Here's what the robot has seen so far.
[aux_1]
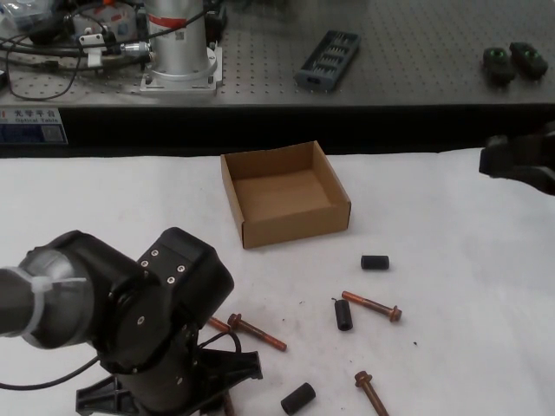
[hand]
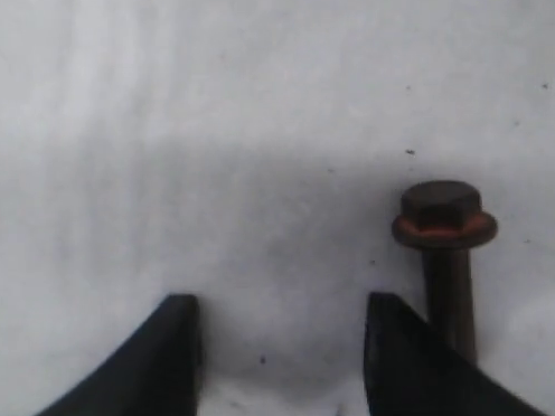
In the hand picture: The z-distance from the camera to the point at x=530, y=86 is 10.8 cm.
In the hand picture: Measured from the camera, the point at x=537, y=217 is 11.5 cm away.
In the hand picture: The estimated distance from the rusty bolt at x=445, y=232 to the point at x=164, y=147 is 5.5 cm.
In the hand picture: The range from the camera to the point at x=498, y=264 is 11.7 cm.
